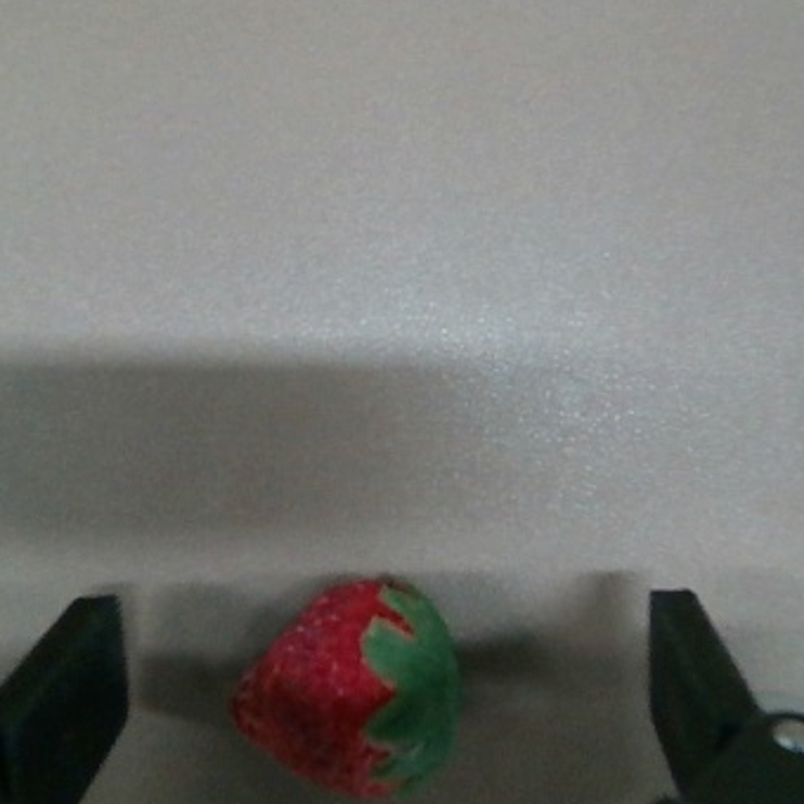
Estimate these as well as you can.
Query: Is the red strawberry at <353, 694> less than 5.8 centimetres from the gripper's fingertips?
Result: Yes.
